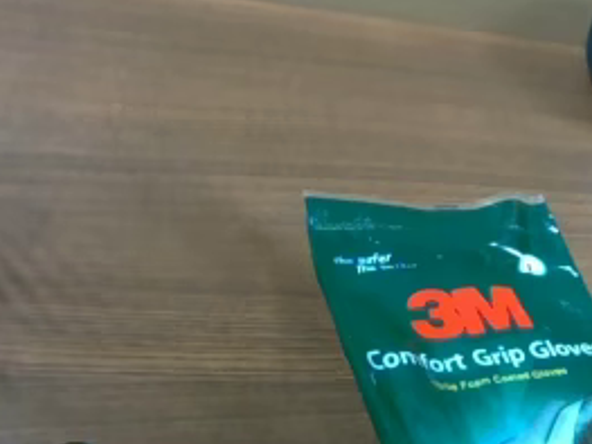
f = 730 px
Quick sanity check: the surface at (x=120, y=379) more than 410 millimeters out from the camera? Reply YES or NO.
NO
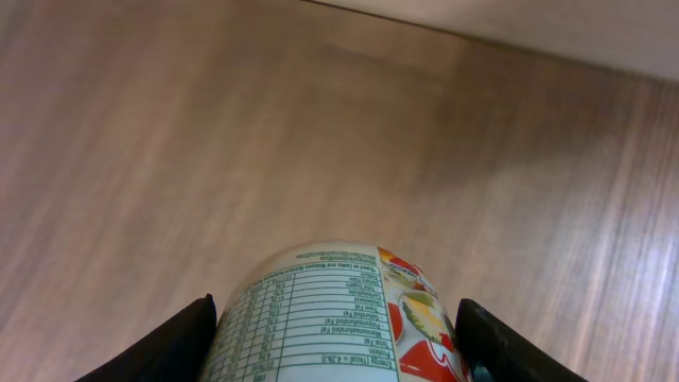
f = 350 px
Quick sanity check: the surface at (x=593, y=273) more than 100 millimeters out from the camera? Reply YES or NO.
YES
